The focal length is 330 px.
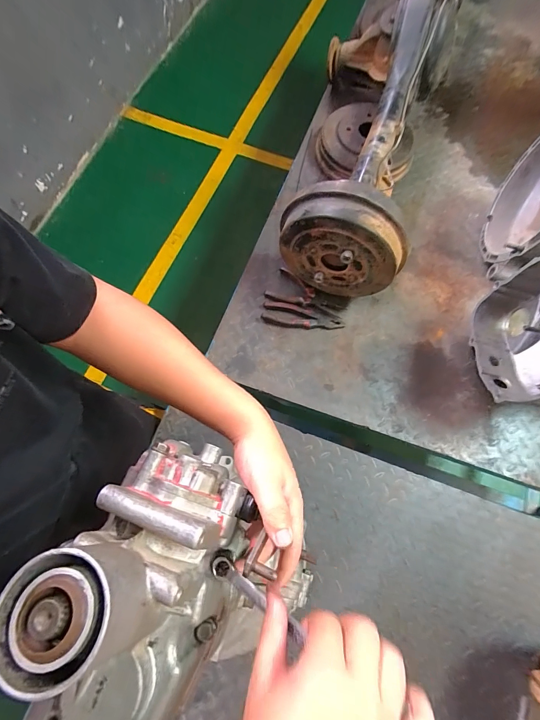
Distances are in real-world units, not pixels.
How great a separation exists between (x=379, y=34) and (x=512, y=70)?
0.591m

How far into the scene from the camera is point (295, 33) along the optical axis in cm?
180.5

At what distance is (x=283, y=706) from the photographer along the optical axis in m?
0.193

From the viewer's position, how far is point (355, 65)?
920 mm

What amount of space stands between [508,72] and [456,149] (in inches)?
17.67

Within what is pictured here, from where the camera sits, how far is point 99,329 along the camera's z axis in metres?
0.333

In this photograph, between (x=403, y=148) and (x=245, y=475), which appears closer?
(x=245, y=475)

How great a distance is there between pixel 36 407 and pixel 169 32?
2.501 metres

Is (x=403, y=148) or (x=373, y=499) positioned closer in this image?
(x=373, y=499)

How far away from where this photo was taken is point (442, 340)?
0.764m

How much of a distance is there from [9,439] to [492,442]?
80.7 cm

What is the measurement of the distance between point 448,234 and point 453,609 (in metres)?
0.843

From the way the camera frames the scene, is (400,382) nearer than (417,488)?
No

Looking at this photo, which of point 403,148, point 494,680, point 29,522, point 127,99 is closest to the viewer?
point 29,522

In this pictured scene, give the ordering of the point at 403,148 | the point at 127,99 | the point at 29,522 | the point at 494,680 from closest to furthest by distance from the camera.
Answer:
the point at 29,522 < the point at 494,680 < the point at 403,148 < the point at 127,99

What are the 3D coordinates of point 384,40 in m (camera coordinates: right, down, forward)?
(0.283, -0.779, 0.818)

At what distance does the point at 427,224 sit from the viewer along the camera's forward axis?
0.865 metres

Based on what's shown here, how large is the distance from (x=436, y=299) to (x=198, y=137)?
65.98 inches

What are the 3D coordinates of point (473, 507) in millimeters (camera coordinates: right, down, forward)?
(409, 297, 635)

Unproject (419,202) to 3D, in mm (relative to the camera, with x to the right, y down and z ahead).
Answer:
(404, -418, 882)

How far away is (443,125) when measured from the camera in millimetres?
960

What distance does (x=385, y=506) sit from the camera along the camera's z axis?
640 mm

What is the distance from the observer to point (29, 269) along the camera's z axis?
0.883 ft
